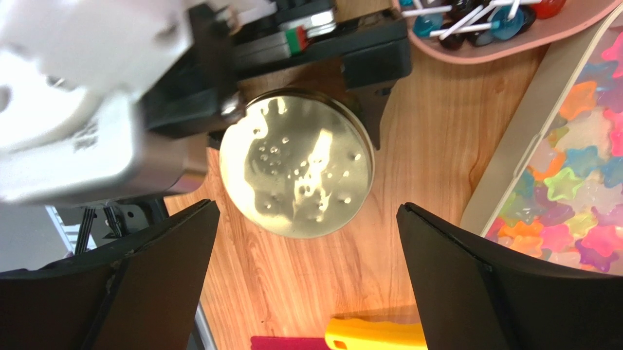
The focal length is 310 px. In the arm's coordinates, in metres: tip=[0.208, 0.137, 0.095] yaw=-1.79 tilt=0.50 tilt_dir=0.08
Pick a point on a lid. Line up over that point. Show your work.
Lid: pixel (296, 165)
Going straight down, the gripper lands at: (312, 193)
Gap right in the image ≈ -0.008 m
Gap up in the image ≈ 0.016 m
Image right, in the arm's axes = (cos(yaw), sin(yaw)) = (cos(-1.79), sin(-1.79)) = (-0.217, -0.976)
Image up, in the arm's axes = (-sin(yaw), cos(yaw)) = (0.976, -0.217)
Move = gap right · image right + gap up · image up = -0.008 · (-0.217, -0.976) + 0.016 · (0.976, -0.217) = (0.017, 0.004) m
Goal = tip + move = (0.208, 0.137) + (0.017, 0.004) = (0.225, 0.141) m
Distance to move = √(0.017² + 0.004²) = 0.017 m
Lined up before moving (within 0.02 m)? 0.017 < 0.02, so yes
